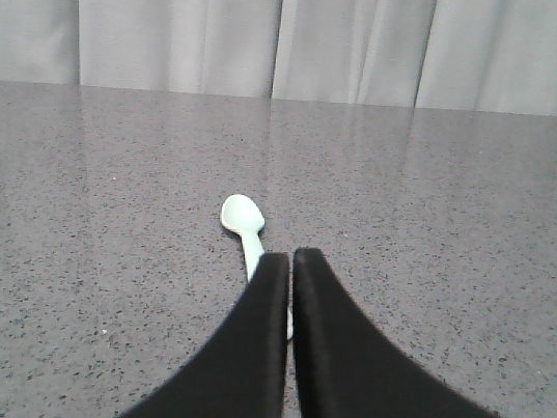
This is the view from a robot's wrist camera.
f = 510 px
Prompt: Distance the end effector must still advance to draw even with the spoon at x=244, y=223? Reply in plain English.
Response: The fingertips would draw even with the spoon at x=244, y=223 after a forward move of 23 centimeters.

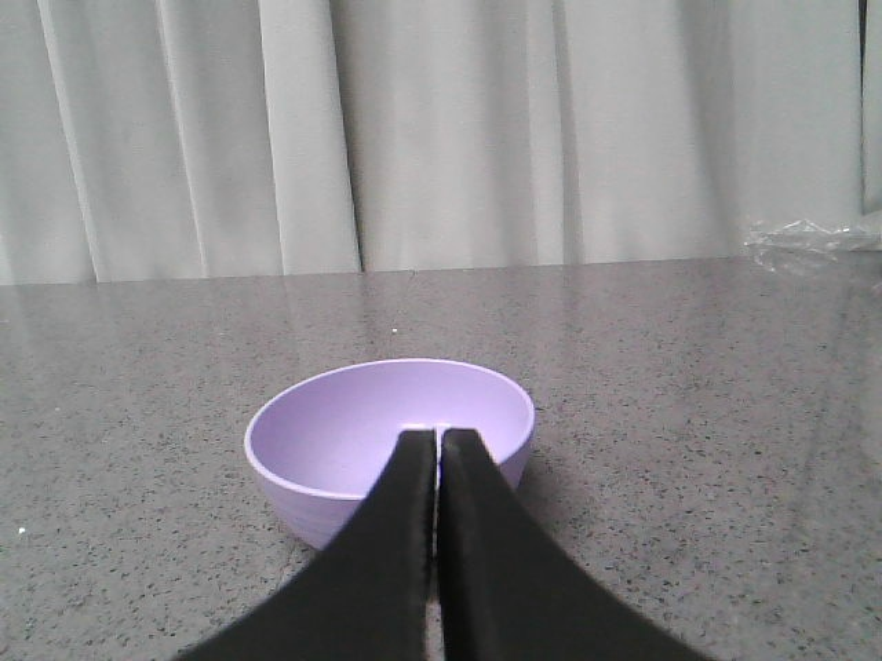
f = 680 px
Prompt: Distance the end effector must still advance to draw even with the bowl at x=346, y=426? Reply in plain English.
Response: The fingertips would draw even with the bowl at x=346, y=426 after a forward move of 22 centimeters.

